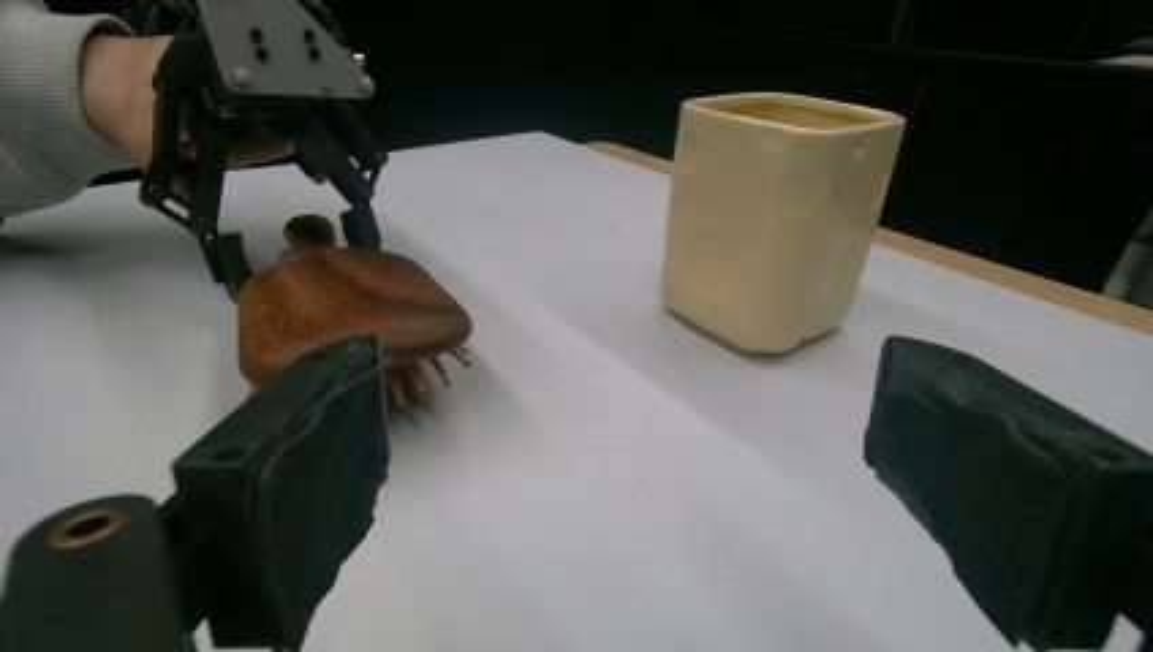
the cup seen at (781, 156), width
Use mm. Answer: 96 millimetres.
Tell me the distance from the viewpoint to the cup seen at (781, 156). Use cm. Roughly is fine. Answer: 24 centimetres.
